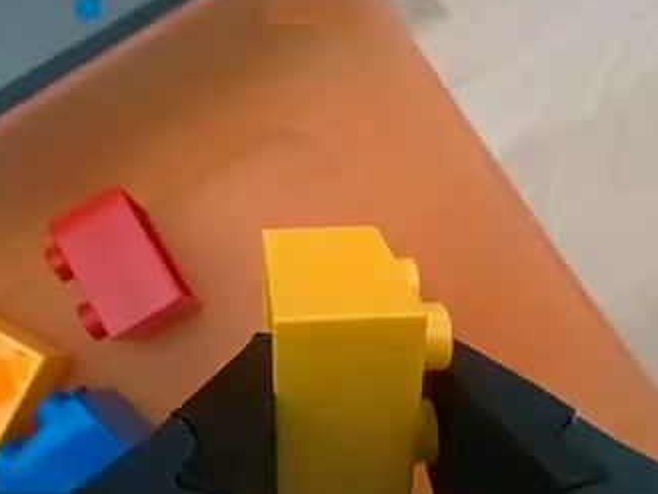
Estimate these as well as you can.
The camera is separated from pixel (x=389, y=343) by 8 cm.
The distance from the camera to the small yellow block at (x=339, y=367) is 8 cm.
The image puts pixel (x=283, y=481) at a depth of 9 cm.
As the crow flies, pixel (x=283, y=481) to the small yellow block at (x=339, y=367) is 2 cm.
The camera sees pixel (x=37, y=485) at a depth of 14 cm.
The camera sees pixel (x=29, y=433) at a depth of 15 cm.
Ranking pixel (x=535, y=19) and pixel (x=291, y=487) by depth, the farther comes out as pixel (x=535, y=19).
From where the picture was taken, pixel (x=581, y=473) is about 6 cm away.
